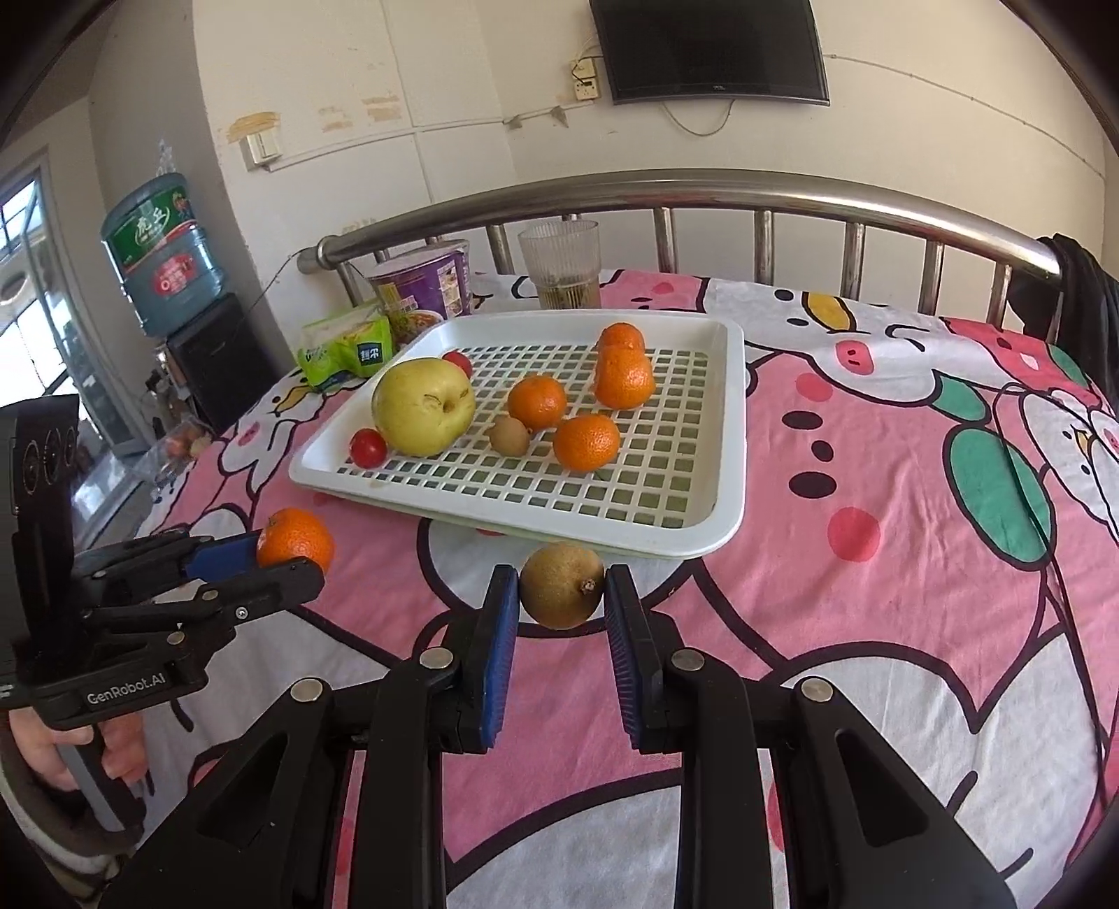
Q1. how wide would u say the tangerine at (x=585, y=443) is
Tell me briefly.
A1. 39mm or so.

Q2. Which one's further back, the red cherry tomato at (x=367, y=446) or the tangerine at (x=585, y=443)? Tell me briefly.
A2. I'd go with the red cherry tomato.

Q3. The pink cartoon-print bedsheet at (x=892, y=566) or the green snack bag at (x=343, y=345): which one is nearer the camera? Tell me briefly.
A3. The pink cartoon-print bedsheet.

